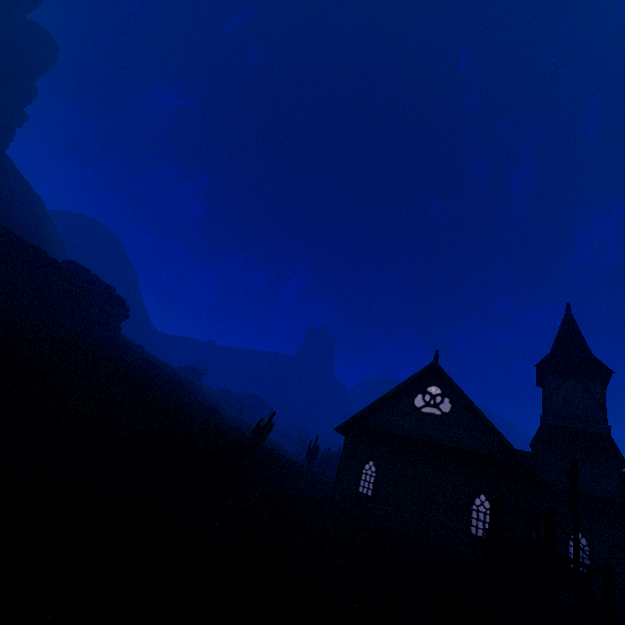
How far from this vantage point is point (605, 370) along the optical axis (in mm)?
20808

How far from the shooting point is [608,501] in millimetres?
17722

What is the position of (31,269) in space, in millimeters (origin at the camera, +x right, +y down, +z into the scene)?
(-25433, -3946, 28729)

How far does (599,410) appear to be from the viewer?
2030 centimetres

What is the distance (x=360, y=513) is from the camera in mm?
18139

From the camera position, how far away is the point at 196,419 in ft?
74.0

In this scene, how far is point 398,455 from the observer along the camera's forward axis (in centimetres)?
1877

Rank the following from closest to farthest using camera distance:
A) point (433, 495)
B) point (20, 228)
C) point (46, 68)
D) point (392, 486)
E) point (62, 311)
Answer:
1. point (433, 495)
2. point (392, 486)
3. point (62, 311)
4. point (20, 228)
5. point (46, 68)

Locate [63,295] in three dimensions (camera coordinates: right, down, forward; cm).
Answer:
(-2405, -171, 3068)

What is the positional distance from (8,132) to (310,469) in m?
71.9

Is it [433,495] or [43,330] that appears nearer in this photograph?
[433,495]

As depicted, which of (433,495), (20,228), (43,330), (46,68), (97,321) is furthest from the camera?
(46,68)

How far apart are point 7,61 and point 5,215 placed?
3083cm

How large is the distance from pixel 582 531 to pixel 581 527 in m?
0.20

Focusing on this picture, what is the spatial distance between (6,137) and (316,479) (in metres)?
72.9

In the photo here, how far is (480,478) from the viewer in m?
16.3

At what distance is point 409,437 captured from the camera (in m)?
18.9

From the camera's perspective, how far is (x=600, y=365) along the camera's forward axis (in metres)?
21.3

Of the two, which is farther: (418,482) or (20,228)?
(20,228)

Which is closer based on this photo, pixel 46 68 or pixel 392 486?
pixel 392 486

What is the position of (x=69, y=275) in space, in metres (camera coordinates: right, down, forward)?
(-24.90, -3.85, 32.55)

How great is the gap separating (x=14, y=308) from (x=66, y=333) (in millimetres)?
3443

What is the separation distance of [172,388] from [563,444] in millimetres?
31531
